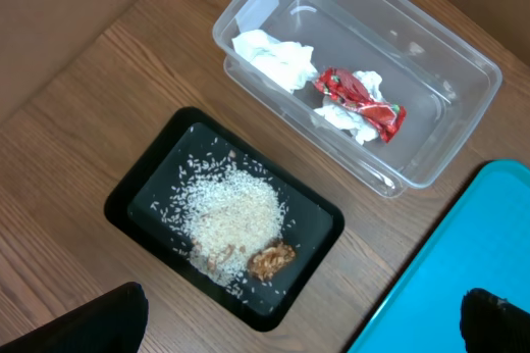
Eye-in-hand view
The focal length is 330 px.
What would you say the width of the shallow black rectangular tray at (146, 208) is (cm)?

About 19.7 cm across.

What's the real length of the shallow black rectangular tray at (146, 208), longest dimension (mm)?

About 279 mm.

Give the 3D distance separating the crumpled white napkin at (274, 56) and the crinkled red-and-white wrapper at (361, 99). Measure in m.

Looks like 0.133 m.

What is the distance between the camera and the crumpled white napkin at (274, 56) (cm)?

45.4 cm, roughly.

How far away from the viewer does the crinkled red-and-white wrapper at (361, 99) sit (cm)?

43.7 cm from the camera.

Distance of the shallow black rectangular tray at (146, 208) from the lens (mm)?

Around 456 mm.

